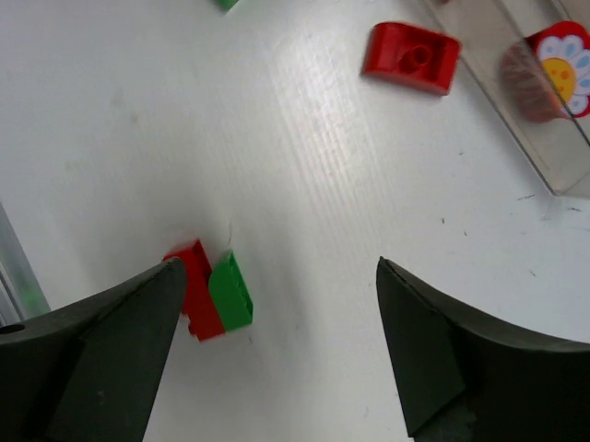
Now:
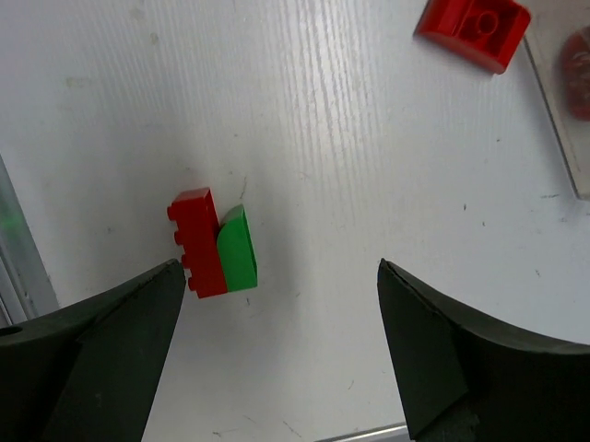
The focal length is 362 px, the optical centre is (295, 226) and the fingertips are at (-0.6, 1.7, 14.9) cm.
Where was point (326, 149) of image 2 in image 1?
[300, 187]
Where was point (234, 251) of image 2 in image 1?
[226, 292]
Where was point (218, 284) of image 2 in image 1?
[215, 325]
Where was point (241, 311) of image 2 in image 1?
[244, 351]
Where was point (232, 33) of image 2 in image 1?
[200, 103]
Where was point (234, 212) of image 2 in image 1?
[224, 256]
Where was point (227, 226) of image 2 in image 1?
[216, 270]
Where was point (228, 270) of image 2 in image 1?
[222, 311]
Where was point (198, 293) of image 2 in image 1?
[198, 336]
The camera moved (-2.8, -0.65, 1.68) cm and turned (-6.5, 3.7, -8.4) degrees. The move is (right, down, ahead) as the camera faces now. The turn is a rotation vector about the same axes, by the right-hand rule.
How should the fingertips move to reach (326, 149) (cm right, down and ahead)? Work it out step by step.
Same point in image 1: (300, 187)
Lens distortion: small
Without the rotation = (300, 187) rotated by (6.5, -3.7, 8.4) degrees = (285, 144)
Disparity in x = 285 - 326 = -41 px
Pixels from centre = 285 - 295 = -10 px
Depth = (focal length * move right - pixels from centre * move ahead) / disparity = (362 * (-2.8) - (-10) * 1.68) / (-41) = (-1013.6 - (-16.8)) / (-41) = -996.8 / (-41) = 24.3 cm
Right of the camera = (x - centre x) * depth / focal length = (326 - 295) * 24.3 / 362 = 2.1 cm
Down from the camera = (y - centre y) * depth / focal length = (149 - 226) * 24.3 / 362 = -5.2 cm
From the fingertips = (right, down, depth) - fingertips = (2.1, -5.2, 24.3) - (-0.6, 1.7, 14.9) = (2.7, -6.9, 9.4) cm
Would closing now pinch that exact spot? no
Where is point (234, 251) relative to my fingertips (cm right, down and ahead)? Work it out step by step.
Same point in image 1: (226, 292)
Lens distortion: small
Without the rotation = (226, 292) rotated by (6.5, -3.7, 8.4) degrees = (197, 239)
Disparity in x = 197 - 234 = -37 px
Pixels from centre = 197 - 295 = -98 px
Depth = (focal length * move right - pixels from centre * move ahead) / disparity = (362 * (-2.8) - (-98) * 1.68) / (-37) = (-1013.6 - (-164.64)) / (-37) = -848.96 / (-37) = 22.9 cm
Right of the camera = (x - centre x) * depth / focal length = (234 - 295) * 22.9 / 362 = -3.9 cm
Down from the camera = (y - centre y) * depth / focal length = (251 - 226) * 22.9 / 362 = 1.6 cm
From the fingertips = (right, down, depth) - fingertips = (-3.9, 1.6, 22.9) - (-0.6, 1.7, 14.9) = (-3.3, -0.1, 8.0) cm
Would closing now pinch that exact spot? no
